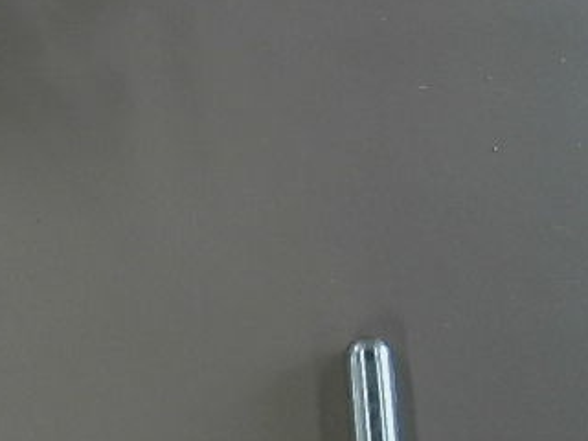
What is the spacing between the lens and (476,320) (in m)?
0.453

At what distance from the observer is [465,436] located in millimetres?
444

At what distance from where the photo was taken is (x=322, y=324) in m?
0.447

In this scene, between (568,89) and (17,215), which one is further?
(568,89)

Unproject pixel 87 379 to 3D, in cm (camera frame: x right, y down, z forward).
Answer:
(-10.7, 8.3, 43.3)

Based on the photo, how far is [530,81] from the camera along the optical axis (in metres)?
0.473

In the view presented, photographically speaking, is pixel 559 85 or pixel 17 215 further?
pixel 559 85

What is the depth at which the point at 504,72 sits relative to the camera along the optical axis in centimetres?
47.3

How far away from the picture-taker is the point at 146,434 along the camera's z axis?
1.416ft

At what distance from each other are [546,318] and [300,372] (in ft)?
0.422

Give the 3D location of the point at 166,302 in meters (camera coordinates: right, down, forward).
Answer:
(-0.067, 0.043, 0.442)

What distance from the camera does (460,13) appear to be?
47.6 cm

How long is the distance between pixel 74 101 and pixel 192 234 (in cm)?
9.6

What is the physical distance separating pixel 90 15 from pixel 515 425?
0.310m

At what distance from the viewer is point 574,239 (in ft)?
1.519

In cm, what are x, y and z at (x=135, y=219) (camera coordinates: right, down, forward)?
(-8.4, -0.1, 44.7)

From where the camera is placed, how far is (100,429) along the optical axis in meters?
0.430

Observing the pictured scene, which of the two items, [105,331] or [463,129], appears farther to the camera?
[463,129]

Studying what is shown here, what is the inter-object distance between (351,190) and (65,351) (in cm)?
17.3

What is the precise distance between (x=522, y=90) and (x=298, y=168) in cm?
12.4

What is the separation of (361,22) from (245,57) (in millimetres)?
64
